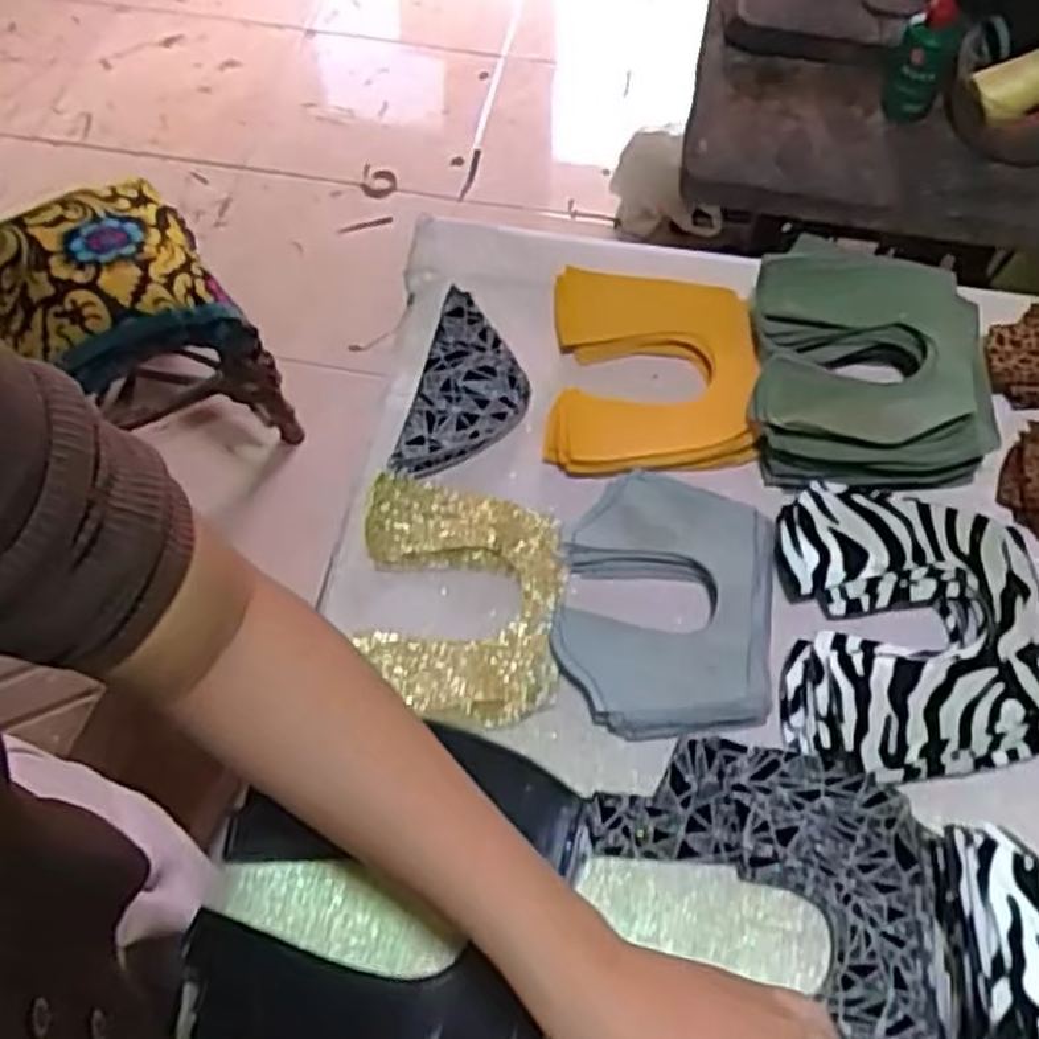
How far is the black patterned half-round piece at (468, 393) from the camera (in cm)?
71.0
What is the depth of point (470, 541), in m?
0.631
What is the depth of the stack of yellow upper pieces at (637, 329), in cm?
71.7
